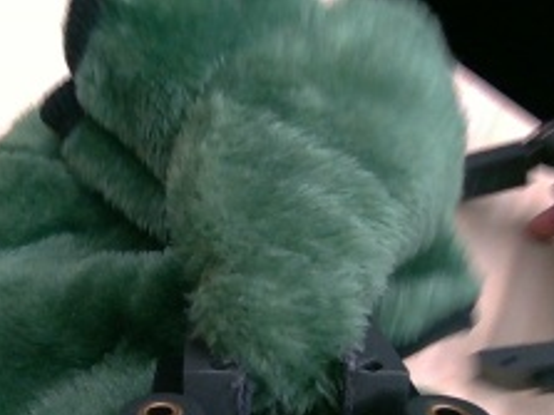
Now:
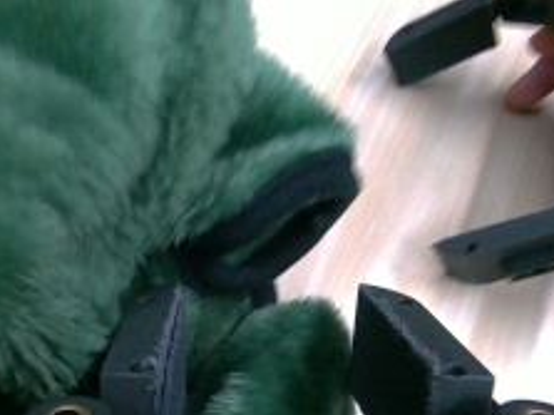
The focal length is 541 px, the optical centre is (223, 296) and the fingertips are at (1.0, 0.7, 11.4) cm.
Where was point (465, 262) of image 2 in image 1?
[502, 371]
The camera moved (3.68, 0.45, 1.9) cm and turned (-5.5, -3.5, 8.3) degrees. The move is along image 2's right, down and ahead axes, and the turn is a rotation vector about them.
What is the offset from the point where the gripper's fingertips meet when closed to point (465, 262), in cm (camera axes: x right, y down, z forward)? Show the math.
Match in image 1: (502, 371)
Lens distortion: small
With the camera's turn undone = (502, 371) rotated by (5.5, 3.5, -8.3) degrees = (548, 276)
Shift in x = 548 - 465 = 83 px
Pixels from centre = 548 - 223 = 325 px
Depth = (focal length * move right - pixels from centre * move ahead) / shift = (541 * 3.68 - 325 * 1.9) / 83 = (1990.88 - 617.5) / 83 = 1373.38 / 83 = 16.5 cm
Right of the camera = (x - centre x) * depth / focal length = (465 - 223) * 16.5 / 541 = 7.4 cm
Down from the camera = (y - centre y) * depth / focal length = (262 - 296) * 16.5 / 541 = -1.0 cm
Offset = (right, down, depth) - fingertips = (7.4, -1.0, 16.5) - (1.0, 0.7, 11.4) = (6.4, -1.7, 5.1) cm
If I closed now, would that point be between the fingertips? no
